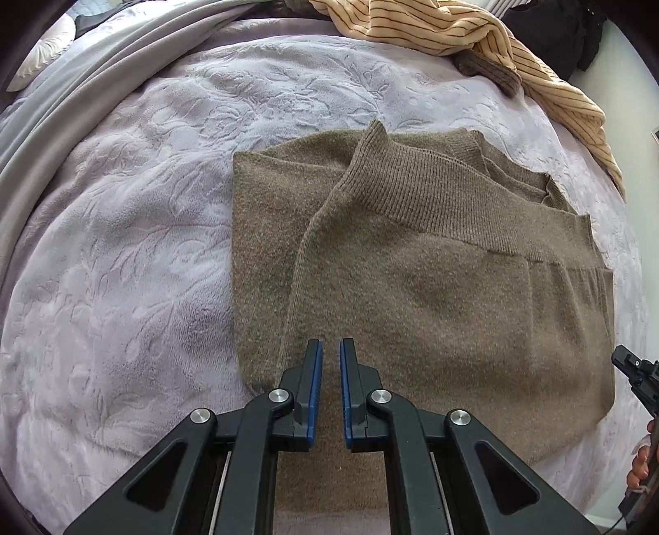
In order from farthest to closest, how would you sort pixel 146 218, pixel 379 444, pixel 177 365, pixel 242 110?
1. pixel 242 110
2. pixel 146 218
3. pixel 177 365
4. pixel 379 444

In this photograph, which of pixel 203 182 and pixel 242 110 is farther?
pixel 242 110

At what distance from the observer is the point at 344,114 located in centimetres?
19.7

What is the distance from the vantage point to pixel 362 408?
74mm

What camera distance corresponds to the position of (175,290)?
0.137 m

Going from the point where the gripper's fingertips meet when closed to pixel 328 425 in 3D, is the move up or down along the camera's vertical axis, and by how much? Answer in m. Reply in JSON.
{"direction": "down", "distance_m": 0.045}

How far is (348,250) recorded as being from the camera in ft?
0.477

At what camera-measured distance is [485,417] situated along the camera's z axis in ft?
0.438

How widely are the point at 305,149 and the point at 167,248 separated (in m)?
0.124

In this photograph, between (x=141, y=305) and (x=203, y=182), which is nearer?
(x=141, y=305)

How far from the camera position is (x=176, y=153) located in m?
0.162

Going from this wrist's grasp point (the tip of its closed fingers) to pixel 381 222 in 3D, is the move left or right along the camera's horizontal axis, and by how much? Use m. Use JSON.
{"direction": "right", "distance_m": 0.031}

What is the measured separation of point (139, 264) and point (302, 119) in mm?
173

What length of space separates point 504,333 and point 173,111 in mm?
344

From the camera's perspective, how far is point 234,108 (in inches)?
7.21

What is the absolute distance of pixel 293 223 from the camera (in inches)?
5.81

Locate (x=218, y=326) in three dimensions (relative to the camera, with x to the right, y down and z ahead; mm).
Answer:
(-66, 27, 137)

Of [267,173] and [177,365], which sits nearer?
[177,365]

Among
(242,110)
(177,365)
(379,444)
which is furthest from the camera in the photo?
(242,110)

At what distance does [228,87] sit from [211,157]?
10.8 centimetres

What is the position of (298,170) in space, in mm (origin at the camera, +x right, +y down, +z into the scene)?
(-22, -75, 160)

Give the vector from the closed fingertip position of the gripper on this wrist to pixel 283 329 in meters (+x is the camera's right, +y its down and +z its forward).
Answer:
(-0.025, -0.008, 0.003)

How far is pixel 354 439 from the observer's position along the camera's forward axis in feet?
0.209

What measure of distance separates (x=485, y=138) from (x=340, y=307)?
0.743 ft

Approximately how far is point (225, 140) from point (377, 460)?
0.256 metres

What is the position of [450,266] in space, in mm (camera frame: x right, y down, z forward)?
(76, -9, 149)

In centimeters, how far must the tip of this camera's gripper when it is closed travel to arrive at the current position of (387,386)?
4.1
